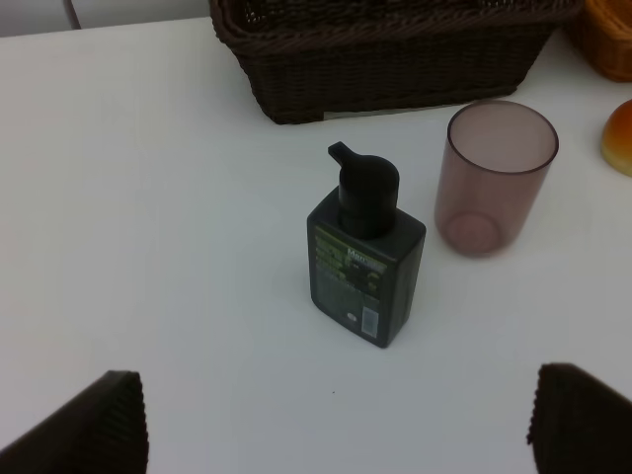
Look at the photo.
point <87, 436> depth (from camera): 9.3 cm.
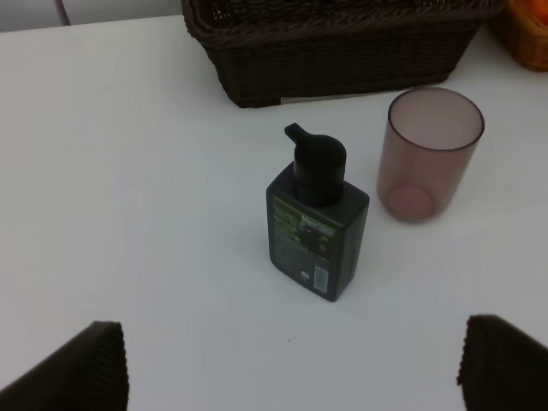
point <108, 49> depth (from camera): 60.6 cm.
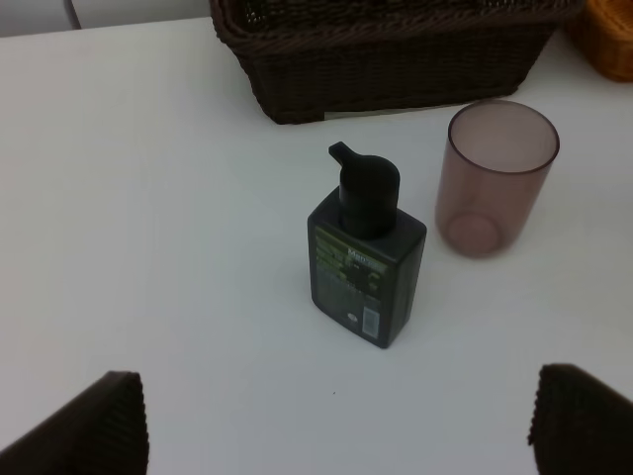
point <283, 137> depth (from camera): 53.2 cm.
